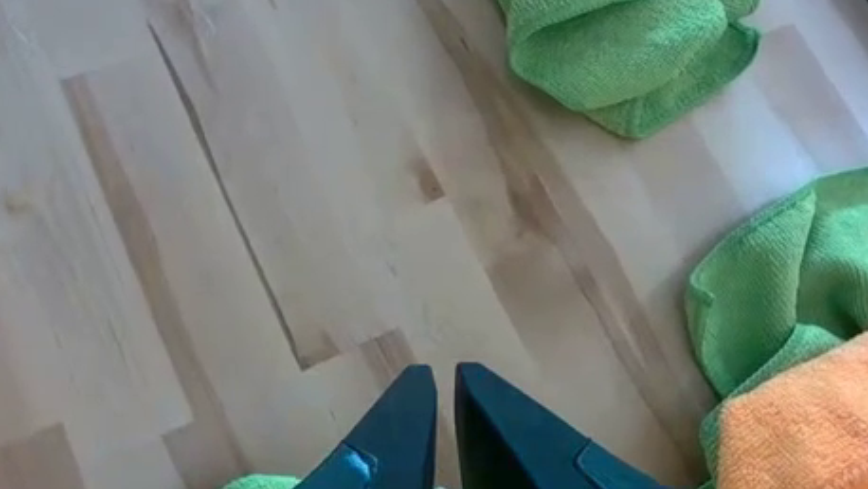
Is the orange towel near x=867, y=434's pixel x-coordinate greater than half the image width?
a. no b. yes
b
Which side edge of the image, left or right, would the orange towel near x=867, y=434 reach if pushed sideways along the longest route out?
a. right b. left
b
